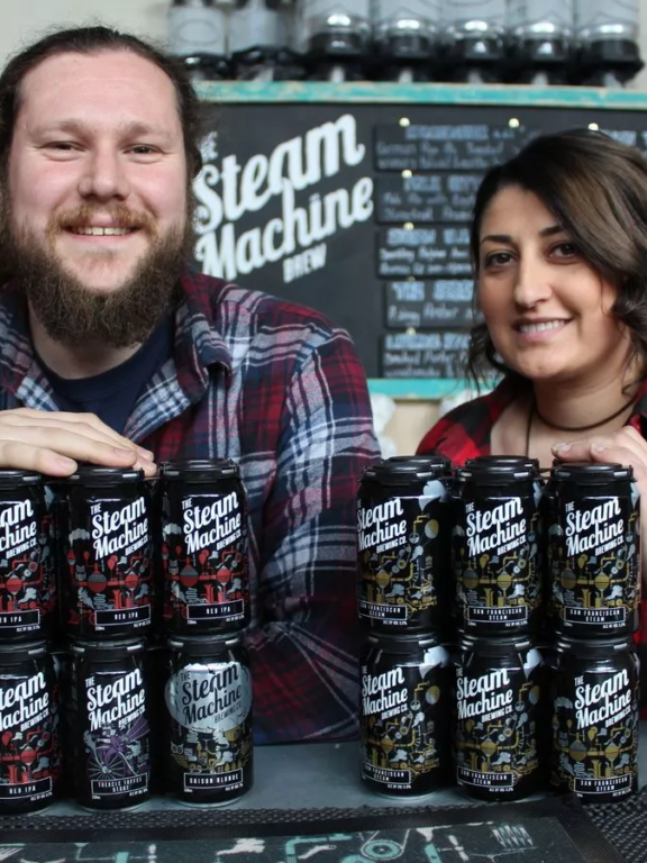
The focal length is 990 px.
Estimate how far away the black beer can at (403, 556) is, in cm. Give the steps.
Edges: (402, 457), (402, 635)
Actual span ≈ 14.9 cm
Span in the image = 635 - 457 = 178 px
Distance from the camera = focal length * actual span / span in the image = 990 * 14.9 / 178 = 82.9 cm
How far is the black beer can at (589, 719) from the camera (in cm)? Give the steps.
Edges: (594, 639), (594, 802)
Actual span ≈ 13.0 cm
Span in the image = 802 - 639 = 163 px
Distance from the camera = focal length * actual span / span in the image = 990 * 13.0 / 163 = 79.0 cm
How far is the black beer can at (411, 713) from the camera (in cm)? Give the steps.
Edges: (405, 635), (404, 795)
Actual span ≈ 13.2 cm
Span in the image = sqrt((405 - 404)^2 + (795 - 635)^2) = 160 px
Distance from the camera = focal length * actual span / span in the image = 990 * 13.2 / 160 = 81.7 cm
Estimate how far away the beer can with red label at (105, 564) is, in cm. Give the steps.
Edges: (106, 468), (105, 641)
Actual span ≈ 13.9 cm
Span in the image = sqrt((106 - 105)^2 + (641 - 468)^2) = 173 px
Distance from the camera = focal length * actual span / span in the image = 990 * 13.9 / 173 = 79.5 cm
